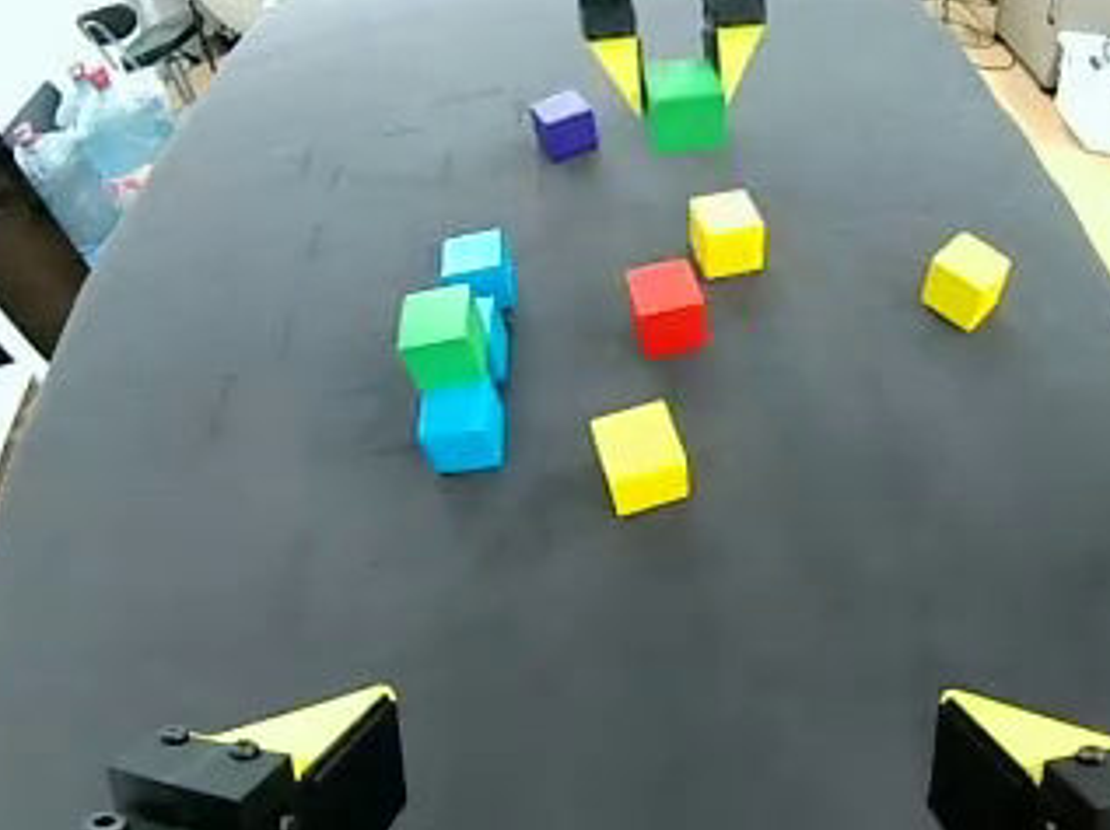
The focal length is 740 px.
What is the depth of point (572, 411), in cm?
33.3
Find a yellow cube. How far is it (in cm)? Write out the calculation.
Pixel: (642, 453)
Edges: (627, 412), (657, 501)
Size in pixels = √((657 − 627)² + (501 − 412)²) = 94 px
True size ≈ 3.8 cm
Distance = focal length × true size ÷ size in pixels = 740 × 3.8 ÷ 94 = 29.9 cm
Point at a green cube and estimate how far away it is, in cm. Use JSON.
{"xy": [681, 85], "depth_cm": 27.4}
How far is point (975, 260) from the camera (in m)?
0.328
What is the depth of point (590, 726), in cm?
25.7
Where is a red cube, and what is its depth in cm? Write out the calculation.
Pixel: (667, 292)
Edges: (659, 263), (678, 355)
Size in pixels = √((678 − 659)² + (355 − 263)²) = 94 px
True size ≈ 4.4 cm
Distance = focal length × true size ÷ size in pixels = 740 × 4.4 ÷ 94 = 34.6 cm
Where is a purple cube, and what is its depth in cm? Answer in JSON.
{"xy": [565, 120], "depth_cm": 41.3}
